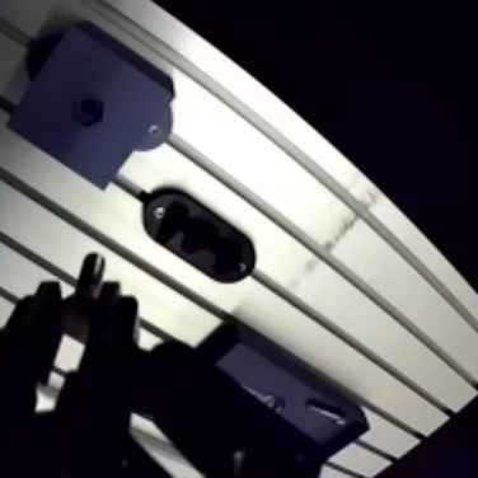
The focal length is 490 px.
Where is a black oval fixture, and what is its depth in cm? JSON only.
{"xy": [186, 228], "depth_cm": 36.6}
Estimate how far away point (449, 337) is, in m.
0.46
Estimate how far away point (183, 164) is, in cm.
36.7
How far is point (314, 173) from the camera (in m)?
0.38
